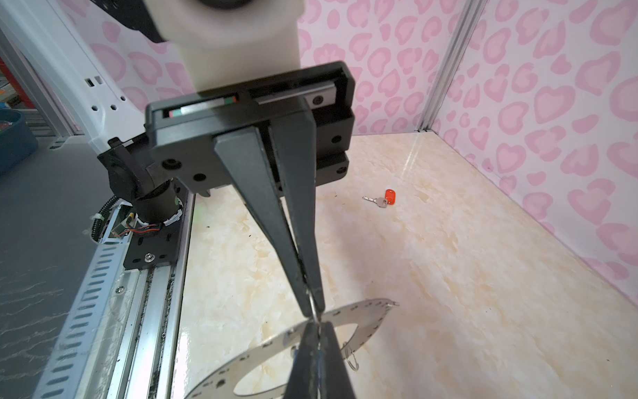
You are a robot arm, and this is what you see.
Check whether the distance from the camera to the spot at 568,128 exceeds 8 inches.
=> yes
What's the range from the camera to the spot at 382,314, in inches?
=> 5.2
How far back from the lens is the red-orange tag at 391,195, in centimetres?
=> 51.6
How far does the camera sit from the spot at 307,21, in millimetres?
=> 574
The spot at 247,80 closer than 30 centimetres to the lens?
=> yes
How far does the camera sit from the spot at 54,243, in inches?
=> 14.2
